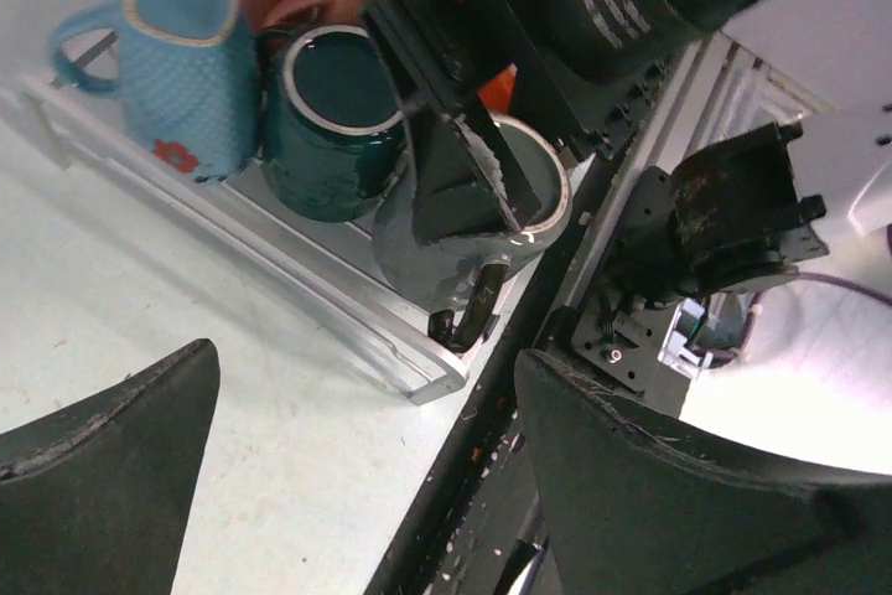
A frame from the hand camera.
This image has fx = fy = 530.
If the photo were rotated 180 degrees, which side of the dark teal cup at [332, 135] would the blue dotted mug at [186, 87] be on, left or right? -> right
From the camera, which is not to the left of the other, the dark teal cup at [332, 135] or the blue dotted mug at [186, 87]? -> the dark teal cup
